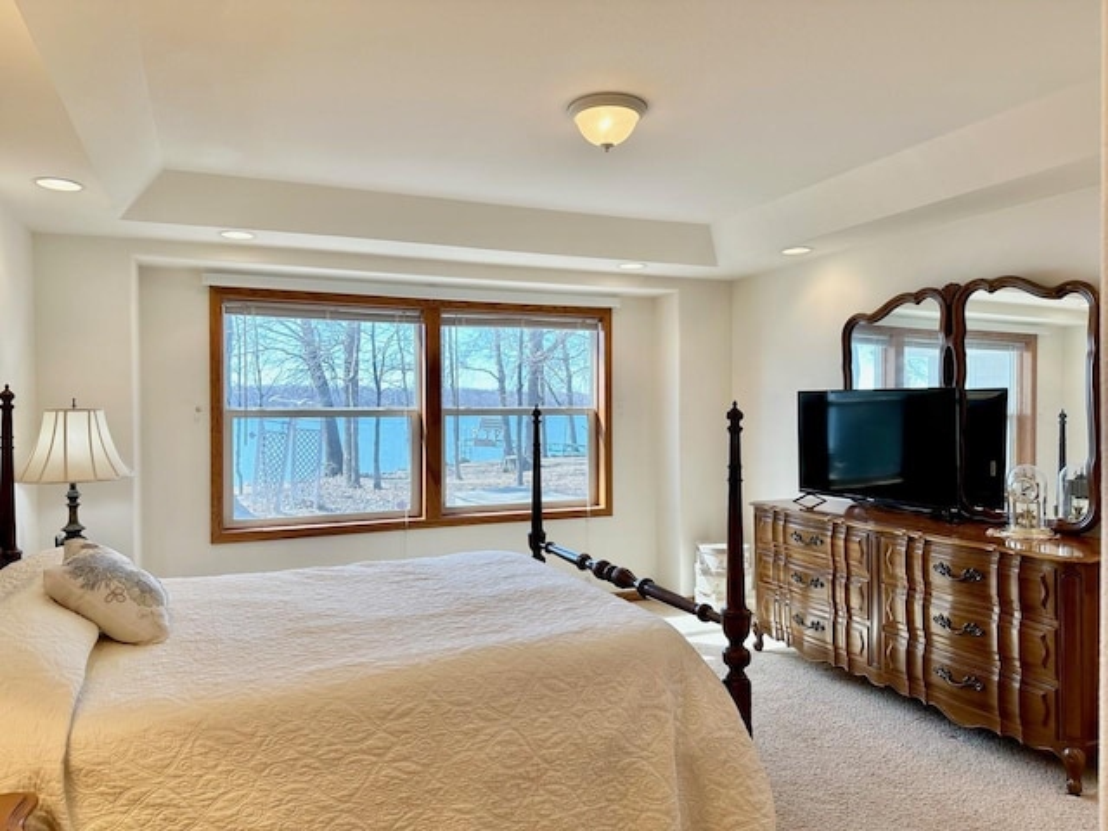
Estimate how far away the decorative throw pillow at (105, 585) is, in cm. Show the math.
Edges: (53, 565), (164, 640)
Real size ≈ 37.6 cm
Size in the image = √((164 - 53)² + (640 - 565)²) = 134 px
Focal length ≈ 760 px
Depth = focal length × real size / size in the image = 760 × 37.6 / 134 = 213.3 cm
